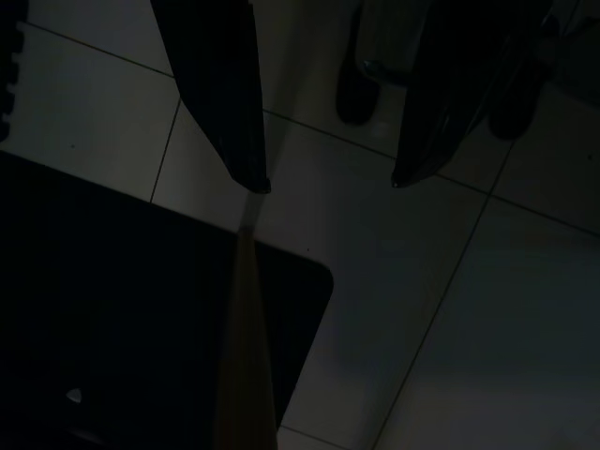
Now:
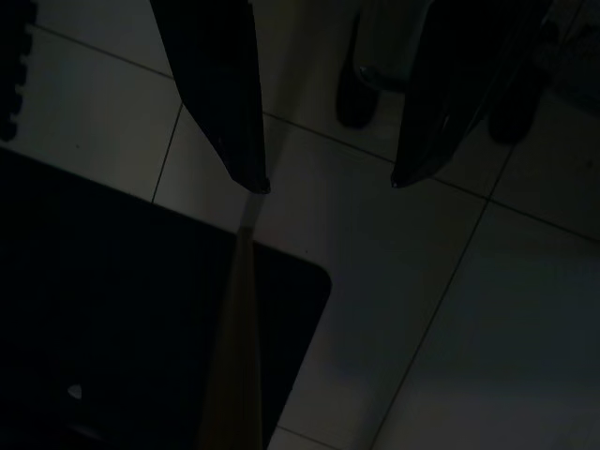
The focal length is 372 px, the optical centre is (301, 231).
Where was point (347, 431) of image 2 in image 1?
[350, 429]
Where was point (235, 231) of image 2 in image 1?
[236, 230]
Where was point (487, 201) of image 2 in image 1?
[489, 196]
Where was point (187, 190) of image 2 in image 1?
[186, 190]
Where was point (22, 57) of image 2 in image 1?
[14, 55]
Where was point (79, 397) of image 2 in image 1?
[78, 401]
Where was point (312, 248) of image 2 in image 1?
[314, 247]
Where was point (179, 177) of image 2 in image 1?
[178, 176]
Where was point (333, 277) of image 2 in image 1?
[335, 275]
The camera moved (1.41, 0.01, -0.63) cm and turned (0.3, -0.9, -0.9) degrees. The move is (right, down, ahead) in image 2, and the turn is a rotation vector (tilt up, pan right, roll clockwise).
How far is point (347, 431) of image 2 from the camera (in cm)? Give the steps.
Same point in image 1: (350, 429)
Lens distortion: small
Without the rotation = (350, 429) rotated by (-0.3, 0.9, 0.9) degrees = (353, 433)
Disparity in x = 353 - 347 = 6 px, too small to triangulate
Estimated depth ≈ 80.8 cm
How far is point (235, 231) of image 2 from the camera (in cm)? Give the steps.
Same point in image 1: (236, 230)
Lens distortion: small
Without the rotation = (236, 230) rotated by (-0.3, 0.9, 0.9) degrees = (242, 231)
Disparity in x = 242 - 235 = 7 px, too small to triangulate
Estimated depth ≈ 72.7 cm
